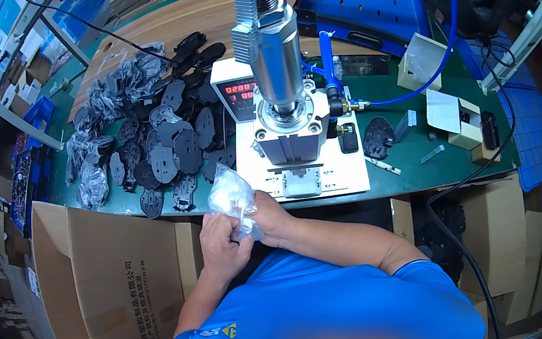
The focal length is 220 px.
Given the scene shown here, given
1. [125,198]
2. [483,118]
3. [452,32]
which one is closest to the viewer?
[452,32]

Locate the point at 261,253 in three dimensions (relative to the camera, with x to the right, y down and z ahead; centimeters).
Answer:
(-3.2, 24.3, 61.7)

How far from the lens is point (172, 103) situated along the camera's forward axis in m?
0.58

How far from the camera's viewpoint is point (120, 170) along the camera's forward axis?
62.7 centimetres

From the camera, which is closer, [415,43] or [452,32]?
[452,32]

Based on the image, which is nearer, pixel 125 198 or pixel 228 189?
pixel 228 189

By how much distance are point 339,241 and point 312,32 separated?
0.58m

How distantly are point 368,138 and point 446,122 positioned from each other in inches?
8.87

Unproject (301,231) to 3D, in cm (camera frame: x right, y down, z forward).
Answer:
(4.9, 10.4, 36.4)

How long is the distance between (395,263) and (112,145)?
0.90 meters

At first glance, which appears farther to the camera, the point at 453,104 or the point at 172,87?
the point at 172,87

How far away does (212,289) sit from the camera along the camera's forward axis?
1.166ft

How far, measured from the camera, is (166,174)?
21.66 inches

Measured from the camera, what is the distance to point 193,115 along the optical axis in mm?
583

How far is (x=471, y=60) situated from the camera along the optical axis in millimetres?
552

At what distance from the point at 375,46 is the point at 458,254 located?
34.93 inches

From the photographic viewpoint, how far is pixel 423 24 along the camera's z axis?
0.54 m

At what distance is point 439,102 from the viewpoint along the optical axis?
1.470 feet

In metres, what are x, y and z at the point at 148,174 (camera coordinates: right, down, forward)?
(-0.354, 0.016, 0.572)

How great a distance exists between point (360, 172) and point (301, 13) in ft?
1.53

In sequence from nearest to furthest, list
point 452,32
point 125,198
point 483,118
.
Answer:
point 452,32 → point 483,118 → point 125,198

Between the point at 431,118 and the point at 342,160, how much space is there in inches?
10.41

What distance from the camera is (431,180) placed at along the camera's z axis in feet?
1.53
